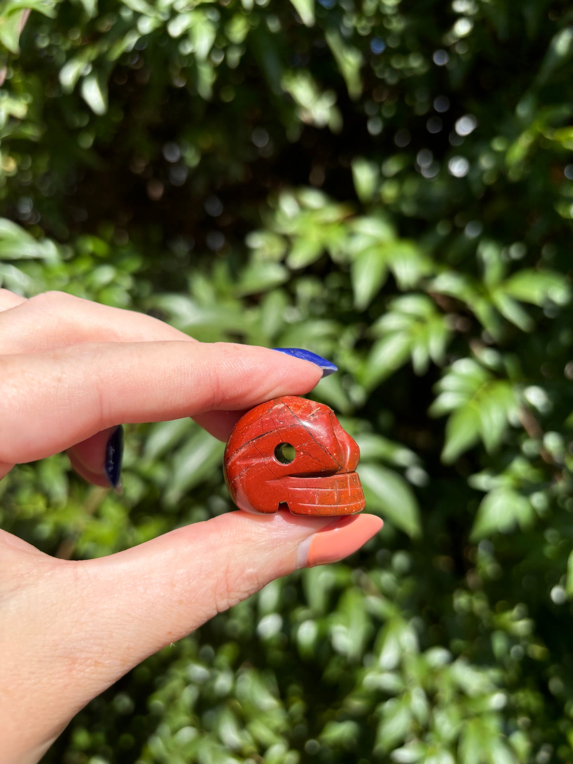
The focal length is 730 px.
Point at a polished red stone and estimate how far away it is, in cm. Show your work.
Pixel: (307, 469)
Edges: (229, 441), (359, 480)
Span in pixels = sqrt((359 - 229)^2 + (480 - 441)^2) = 136 px
Physical span ≈ 2.9 cm
Distance from the camera = focal length * physical span / span in pixels = 730 * 2.9 / 136 = 15.6 cm
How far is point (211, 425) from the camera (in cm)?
20.0
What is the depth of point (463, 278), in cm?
21.8
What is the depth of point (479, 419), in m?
0.204
